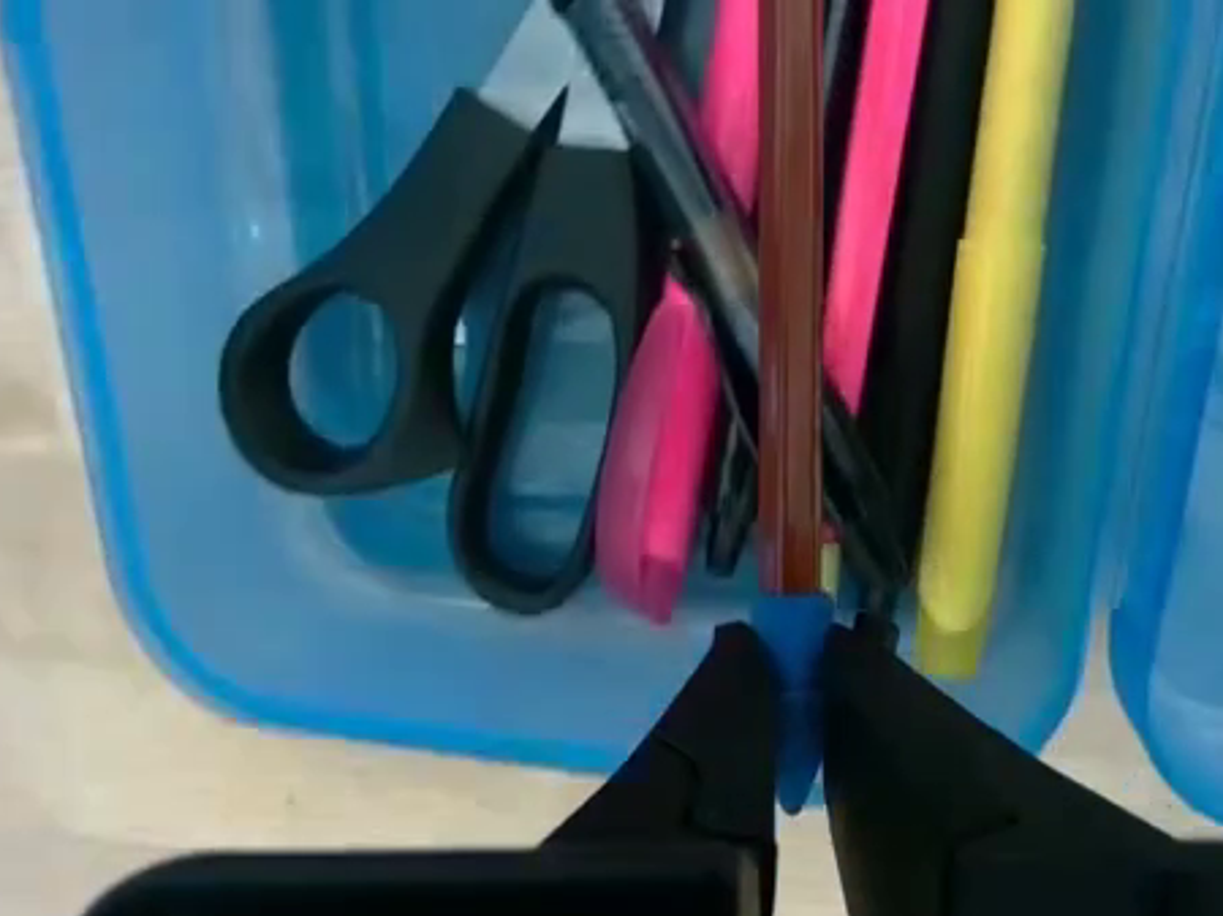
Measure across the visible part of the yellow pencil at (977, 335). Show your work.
Actual span ≈ 1.2 cm
Endpoints: (946, 332), (1033, 342)
Span in the image = √((1033 − 946)² + (342 − 332)²) = 88 px
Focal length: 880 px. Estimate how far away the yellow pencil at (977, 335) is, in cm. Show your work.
Distance = focal length × actual span ÷ span in the image = 880 × 1.2 ÷ 88 = 12.0 cm
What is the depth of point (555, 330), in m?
0.144
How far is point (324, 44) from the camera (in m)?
0.144
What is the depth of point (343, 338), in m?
0.151
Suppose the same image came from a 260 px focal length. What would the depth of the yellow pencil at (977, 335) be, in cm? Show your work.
Distance = focal length × actual span ÷ span in the image = 260 × 1.2 ÷ 88 = 3.5 cm
